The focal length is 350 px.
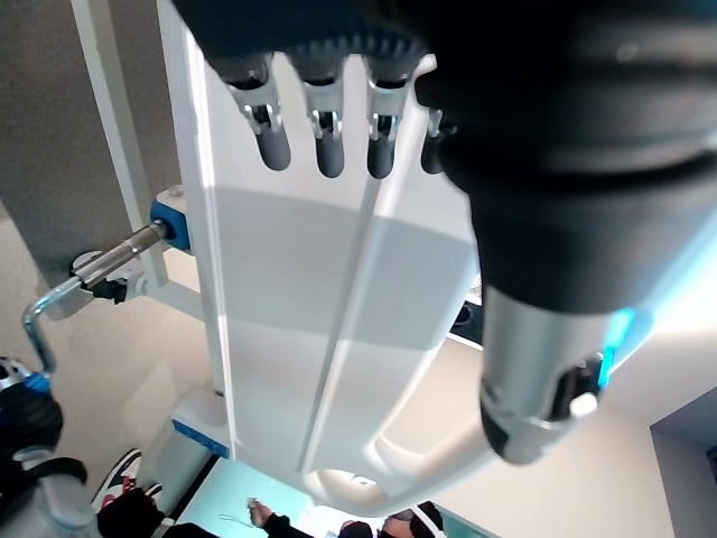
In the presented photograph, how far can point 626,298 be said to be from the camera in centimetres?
5.8

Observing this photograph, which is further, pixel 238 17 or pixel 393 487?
pixel 393 487

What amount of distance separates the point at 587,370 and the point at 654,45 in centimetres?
5.5

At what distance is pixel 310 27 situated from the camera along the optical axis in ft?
0.205

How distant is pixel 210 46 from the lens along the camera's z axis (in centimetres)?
7.5

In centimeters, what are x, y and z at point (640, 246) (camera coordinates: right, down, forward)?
(4.0, -0.6, 5.2)

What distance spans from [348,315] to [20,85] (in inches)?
22.35

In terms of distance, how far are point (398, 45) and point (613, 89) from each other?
3.7 centimetres

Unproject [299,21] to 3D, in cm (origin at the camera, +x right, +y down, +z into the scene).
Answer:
(-1.2, -4.7, 6.2)

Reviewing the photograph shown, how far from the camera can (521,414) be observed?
8.3 cm

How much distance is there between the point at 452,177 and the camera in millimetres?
61

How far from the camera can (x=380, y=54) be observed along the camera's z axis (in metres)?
0.067

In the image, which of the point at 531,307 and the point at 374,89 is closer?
the point at 531,307

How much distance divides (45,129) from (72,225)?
6.09 inches

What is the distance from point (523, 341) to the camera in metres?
0.070

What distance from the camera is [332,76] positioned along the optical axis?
0.123 m
